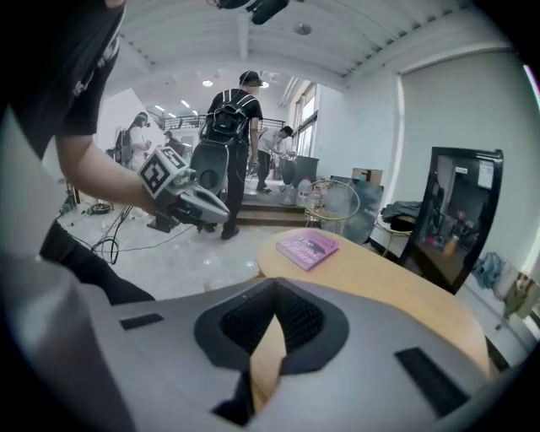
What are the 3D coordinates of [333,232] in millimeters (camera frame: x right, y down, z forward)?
(758, 236, 1556)

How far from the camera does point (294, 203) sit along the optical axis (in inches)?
89.51

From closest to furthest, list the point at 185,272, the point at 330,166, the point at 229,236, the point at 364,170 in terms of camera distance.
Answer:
the point at 185,272 → the point at 229,236 → the point at 364,170 → the point at 330,166

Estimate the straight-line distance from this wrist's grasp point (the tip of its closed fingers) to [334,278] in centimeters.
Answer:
36.8

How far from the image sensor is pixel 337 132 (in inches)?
87.62

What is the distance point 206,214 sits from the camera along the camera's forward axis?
0.696 ft

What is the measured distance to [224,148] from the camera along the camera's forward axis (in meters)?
0.903

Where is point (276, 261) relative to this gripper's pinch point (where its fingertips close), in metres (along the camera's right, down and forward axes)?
(0.009, 0.113, 0.325)

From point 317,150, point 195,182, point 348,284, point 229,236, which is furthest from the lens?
point 317,150

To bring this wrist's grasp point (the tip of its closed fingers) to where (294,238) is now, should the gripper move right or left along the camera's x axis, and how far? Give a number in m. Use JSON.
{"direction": "right", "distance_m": 0.087}

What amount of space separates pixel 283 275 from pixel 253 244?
99.1 centimetres

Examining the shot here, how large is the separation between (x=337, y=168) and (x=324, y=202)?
103.5 cm

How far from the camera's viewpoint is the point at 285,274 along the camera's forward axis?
1.224 feet

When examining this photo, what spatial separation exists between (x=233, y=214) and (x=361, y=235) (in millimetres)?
1635

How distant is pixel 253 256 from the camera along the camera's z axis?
3.697 ft

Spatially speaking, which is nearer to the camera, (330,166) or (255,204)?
(255,204)

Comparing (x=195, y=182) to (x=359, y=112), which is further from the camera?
(x=359, y=112)

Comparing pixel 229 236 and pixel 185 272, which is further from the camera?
pixel 229 236

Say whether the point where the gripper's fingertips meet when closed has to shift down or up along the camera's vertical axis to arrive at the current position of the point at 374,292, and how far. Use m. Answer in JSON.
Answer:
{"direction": "down", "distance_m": 0.196}

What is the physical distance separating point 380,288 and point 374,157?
188.1 cm

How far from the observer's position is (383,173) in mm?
1317

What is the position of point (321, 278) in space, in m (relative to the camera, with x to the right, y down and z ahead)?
(0.146, 0.205, 0.370)

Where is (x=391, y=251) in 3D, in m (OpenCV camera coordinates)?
(1.384, 0.450, 1.169)

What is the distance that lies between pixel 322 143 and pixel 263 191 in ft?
6.433

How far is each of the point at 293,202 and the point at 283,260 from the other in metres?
1.882

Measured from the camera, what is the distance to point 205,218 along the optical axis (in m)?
0.213

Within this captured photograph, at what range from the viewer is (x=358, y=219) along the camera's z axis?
137.8cm
